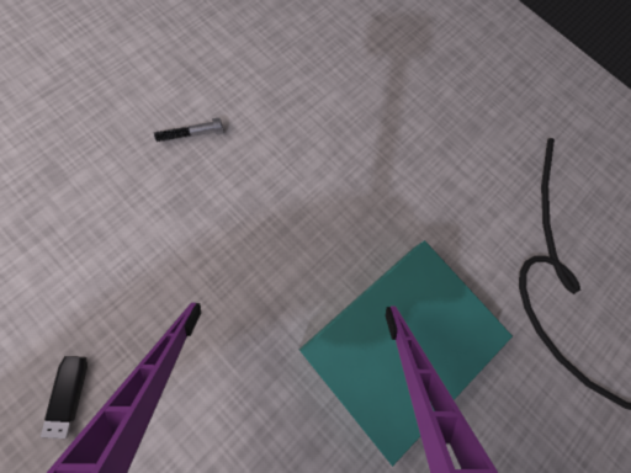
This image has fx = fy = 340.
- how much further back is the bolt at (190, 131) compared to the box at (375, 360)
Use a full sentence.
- From the viewpoint, the bolt at (190, 131) is farther than the box at (375, 360) by approximately 4.3 cm.
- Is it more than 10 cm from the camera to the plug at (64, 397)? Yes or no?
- yes
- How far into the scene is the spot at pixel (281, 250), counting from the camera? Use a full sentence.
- The camera sees the spot at pixel (281, 250) at a depth of 25.0 cm.
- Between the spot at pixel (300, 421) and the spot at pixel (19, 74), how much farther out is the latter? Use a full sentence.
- The difference in camera distance, the spot at pixel (19, 74) minus the spot at pixel (300, 421), is 4.6 cm.
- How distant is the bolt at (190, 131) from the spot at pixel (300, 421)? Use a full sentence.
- The direct distance between the spot at pixel (300, 421) and the bolt at (190, 131) works out to 21.7 cm.
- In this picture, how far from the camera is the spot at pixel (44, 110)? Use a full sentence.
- Looking through the camera, the spot at pixel (44, 110) is about 26.1 cm away.
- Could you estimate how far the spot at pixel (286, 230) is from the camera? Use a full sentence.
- The camera depth at the spot at pixel (286, 230) is 25.4 cm.
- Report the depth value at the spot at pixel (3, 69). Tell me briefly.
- The spot at pixel (3, 69) sits 26.7 cm from the camera.
